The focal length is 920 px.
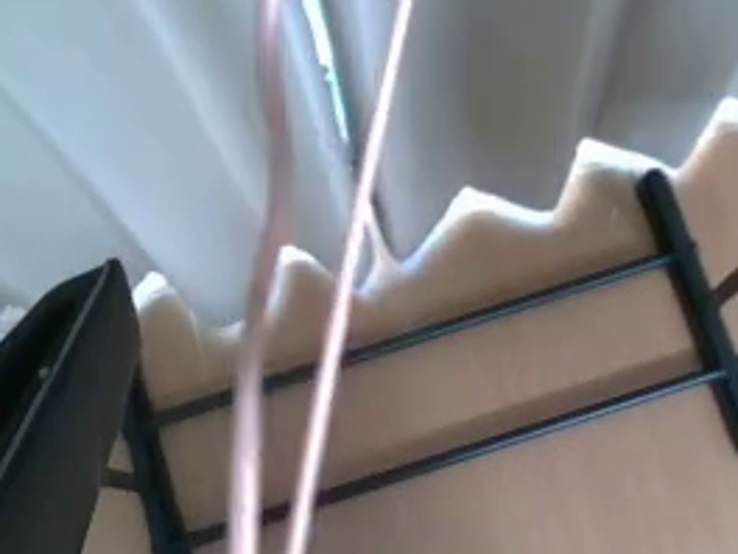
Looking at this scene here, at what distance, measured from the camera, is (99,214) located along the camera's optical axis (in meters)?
0.962

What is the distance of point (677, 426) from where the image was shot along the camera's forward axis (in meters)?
1.163

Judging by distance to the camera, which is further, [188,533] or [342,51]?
[188,533]

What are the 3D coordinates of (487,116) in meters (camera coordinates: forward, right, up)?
(0.997, 0.129, 0.174)

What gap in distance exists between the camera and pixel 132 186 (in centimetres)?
83.7

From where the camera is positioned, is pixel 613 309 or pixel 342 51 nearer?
pixel 342 51

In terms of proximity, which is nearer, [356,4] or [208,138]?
[356,4]

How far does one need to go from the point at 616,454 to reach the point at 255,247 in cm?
52.9

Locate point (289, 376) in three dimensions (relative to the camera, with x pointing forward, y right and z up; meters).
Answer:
(1.221, -0.105, -0.132)

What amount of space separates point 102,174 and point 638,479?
2.484 ft

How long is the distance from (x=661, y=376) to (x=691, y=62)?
0.416 m

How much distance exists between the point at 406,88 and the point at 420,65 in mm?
23

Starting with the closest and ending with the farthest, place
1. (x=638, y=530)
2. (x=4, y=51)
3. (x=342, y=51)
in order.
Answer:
(x=4, y=51) → (x=342, y=51) → (x=638, y=530)

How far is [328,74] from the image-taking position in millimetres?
735

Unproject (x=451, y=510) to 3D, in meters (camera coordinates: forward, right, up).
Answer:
(1.160, 0.106, -0.299)

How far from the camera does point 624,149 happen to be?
1230 millimetres

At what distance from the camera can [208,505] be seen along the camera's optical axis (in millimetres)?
1185

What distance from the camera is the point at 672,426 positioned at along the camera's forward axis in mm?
1164

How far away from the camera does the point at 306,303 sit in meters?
1.257

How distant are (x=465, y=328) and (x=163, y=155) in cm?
52.6

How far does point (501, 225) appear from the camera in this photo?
4.139 ft

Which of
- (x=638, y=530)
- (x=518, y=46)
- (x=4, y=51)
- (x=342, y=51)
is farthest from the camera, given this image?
(x=638, y=530)

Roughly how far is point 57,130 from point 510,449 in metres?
0.708
